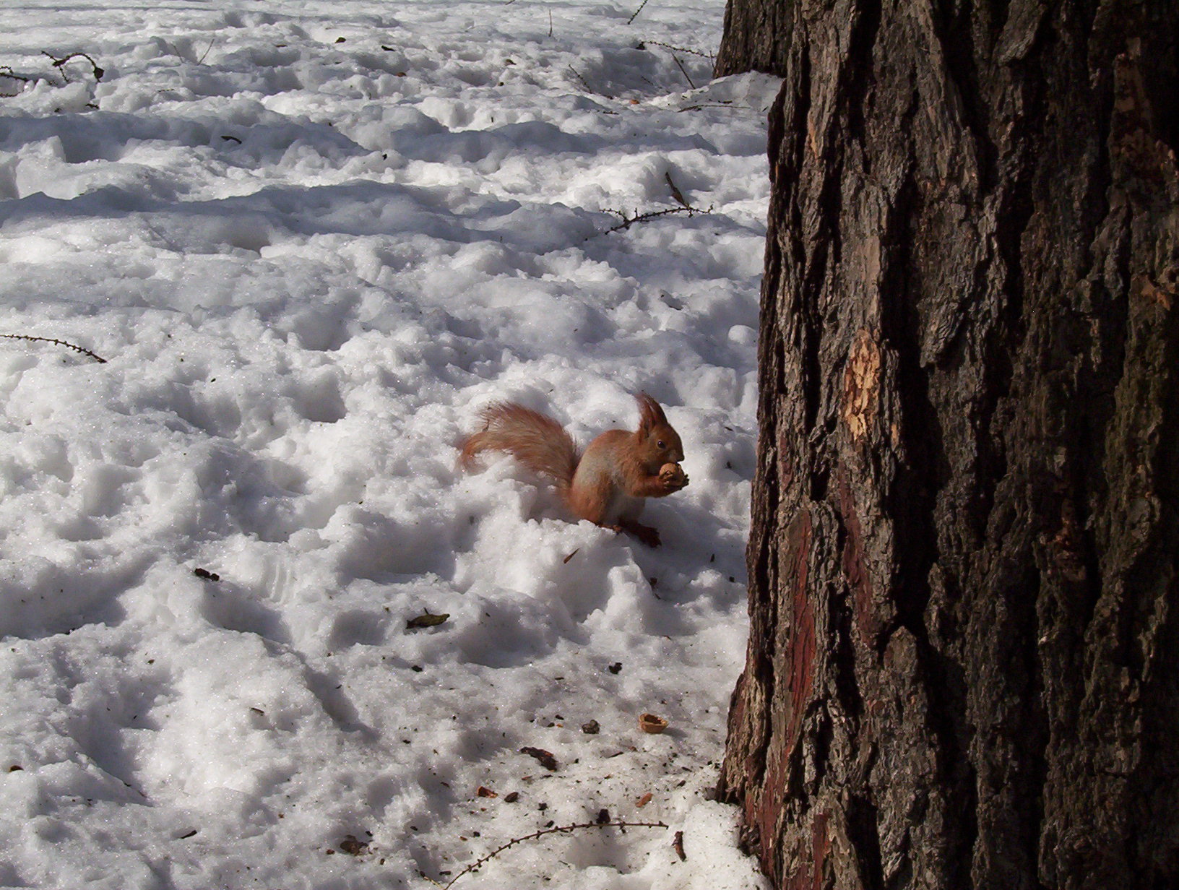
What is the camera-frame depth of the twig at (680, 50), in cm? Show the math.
Opposite edges: (647, 40), (715, 59)
Physical size across the view ≈ 14.9 cm
Size in the image = sqrt((715 - 647)^2 + (59 - 40)^2) = 71 px
Focal length ≈ 3400 px
Distance from the camera = focal length * physical size / size in the image = 3400 * 14.9 / 71 = 713.5 cm
